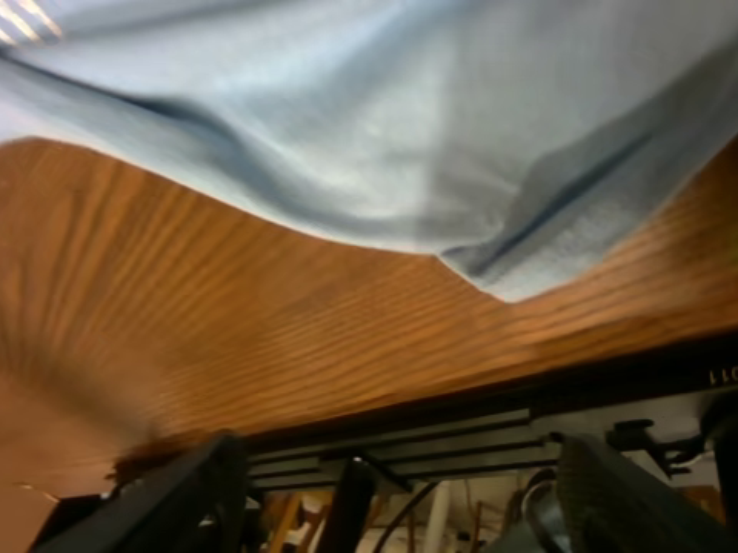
estimated depth of the point at (732, 89): 129 millimeters.
the point at (8, 518) camera range: 1015 millimeters.
nearer the camera, the point at (348, 160) or the point at (208, 320): The point at (348, 160).
the point at (372, 380) or the point at (509, 152) farther away: The point at (372, 380).
range to the point at (429, 197): 188 millimeters.
the point at (372, 380) ↔ the point at (732, 89) distance: 221 millimeters.
